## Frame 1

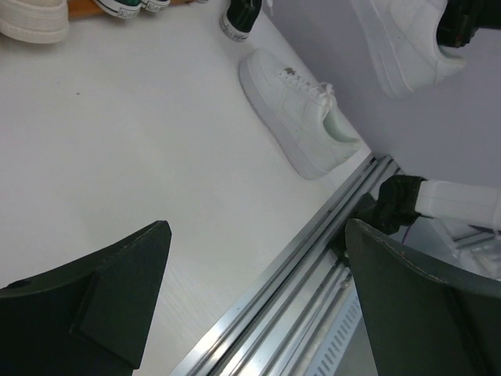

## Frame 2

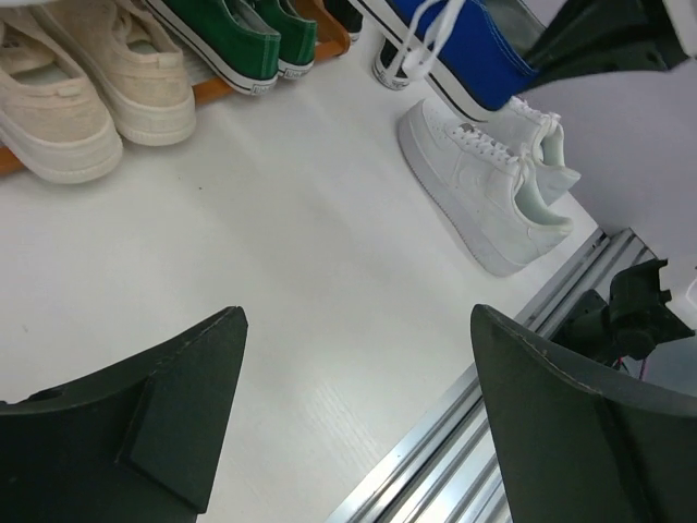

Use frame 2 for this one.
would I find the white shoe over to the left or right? right
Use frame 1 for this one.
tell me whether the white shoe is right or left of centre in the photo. left
